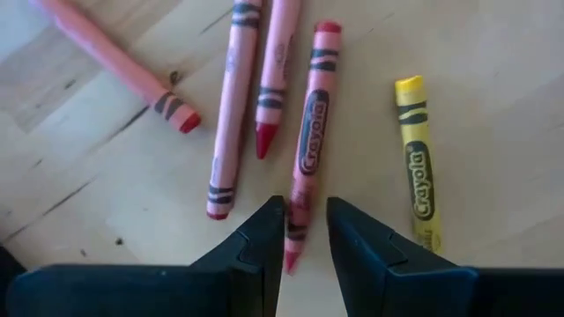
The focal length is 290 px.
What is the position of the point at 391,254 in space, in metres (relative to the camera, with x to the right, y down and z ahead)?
(0.024, 0.021, 0.063)

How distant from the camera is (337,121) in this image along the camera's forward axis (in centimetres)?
9.9

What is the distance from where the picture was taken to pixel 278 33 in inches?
3.58

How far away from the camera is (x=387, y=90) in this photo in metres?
0.095

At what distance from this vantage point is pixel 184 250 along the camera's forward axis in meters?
0.120

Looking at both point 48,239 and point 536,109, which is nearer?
point 536,109

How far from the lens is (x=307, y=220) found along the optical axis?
0.108 m

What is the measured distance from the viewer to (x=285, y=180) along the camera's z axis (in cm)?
10.7

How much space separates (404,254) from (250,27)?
79mm

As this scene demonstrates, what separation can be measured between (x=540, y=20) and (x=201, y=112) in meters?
0.111

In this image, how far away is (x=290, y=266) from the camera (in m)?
0.114

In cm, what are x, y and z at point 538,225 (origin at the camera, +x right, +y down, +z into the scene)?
(9.3, 2.4, 10.3)

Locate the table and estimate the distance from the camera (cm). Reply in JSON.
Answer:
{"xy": [493, 53], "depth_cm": 8.9}

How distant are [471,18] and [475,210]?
65 millimetres

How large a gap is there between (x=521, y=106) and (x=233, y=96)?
9.5 cm

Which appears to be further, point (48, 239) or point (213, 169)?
point (48, 239)

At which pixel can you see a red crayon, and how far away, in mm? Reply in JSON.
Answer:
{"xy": [309, 151], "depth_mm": 98}

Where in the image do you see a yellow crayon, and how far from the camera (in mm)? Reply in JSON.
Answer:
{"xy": [419, 167], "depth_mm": 97}
